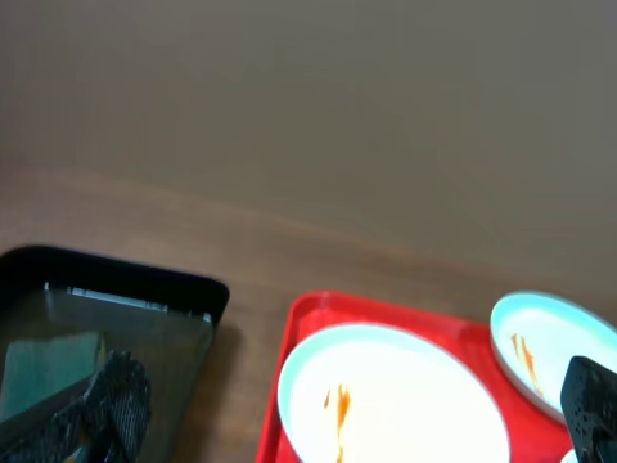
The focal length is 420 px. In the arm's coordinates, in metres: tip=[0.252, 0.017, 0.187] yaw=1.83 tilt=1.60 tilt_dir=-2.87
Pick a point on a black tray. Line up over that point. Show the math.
Black tray: at (48, 293)
Where the gripper would land: below the image
Offset right in the image ≈ -0.227 m
Offset up in the image ≈ 0.233 m
Image right, in the arm's axes = (cos(yaw), sin(yaw)) = (cos(1.83), sin(1.83)) = (-0.256, 0.967)
Image up, in the arm's axes = (-sin(yaw), cos(yaw)) = (-0.967, -0.256)
Move = offset right * image right + offset up * image up = -0.227 * (-0.256, 0.967) + 0.233 * (-0.967, -0.256) = (-0.167, -0.279) m
New position = tip + move = (0.252, 0.017) + (-0.167, -0.279) = (0.085, -0.262) m
Distance to move = sqrt((-0.167)^2 + (-0.279)^2) = 0.325 m
Lined up before moving (within 0.02 m)? 0.325 >= 0.02, so no
